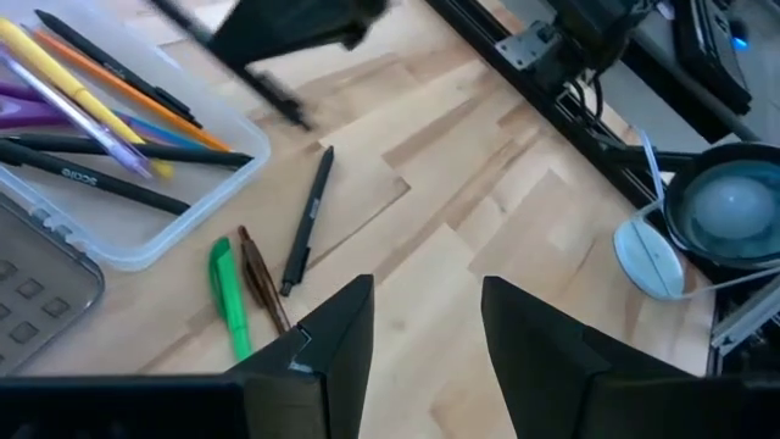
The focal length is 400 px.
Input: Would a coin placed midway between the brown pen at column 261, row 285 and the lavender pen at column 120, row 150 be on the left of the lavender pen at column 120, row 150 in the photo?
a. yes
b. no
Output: b. no
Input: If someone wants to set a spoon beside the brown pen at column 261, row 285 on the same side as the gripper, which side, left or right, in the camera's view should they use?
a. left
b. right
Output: b. right
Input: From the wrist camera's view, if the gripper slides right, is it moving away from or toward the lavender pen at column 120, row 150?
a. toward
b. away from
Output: b. away from
